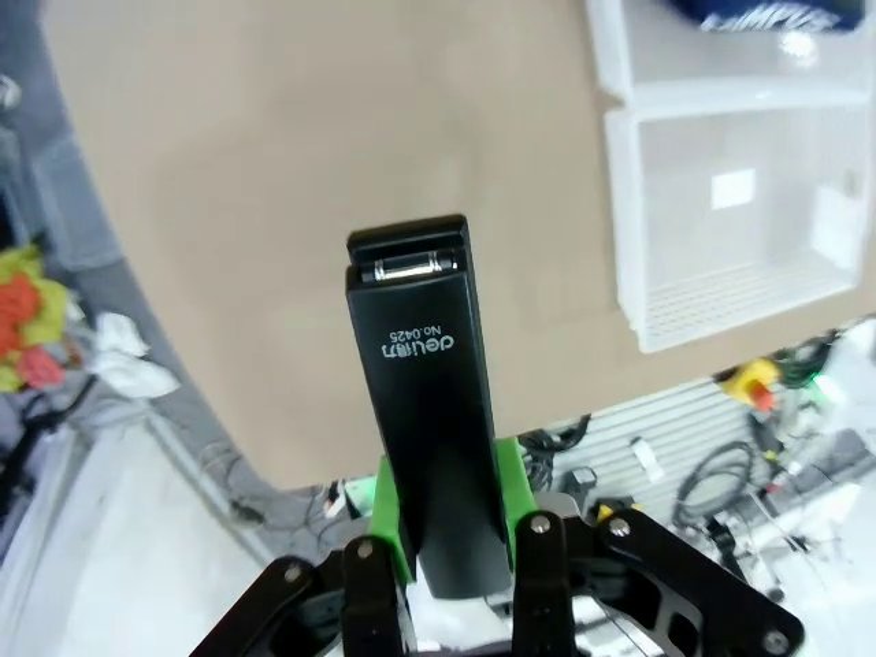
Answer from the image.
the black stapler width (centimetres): 2.7
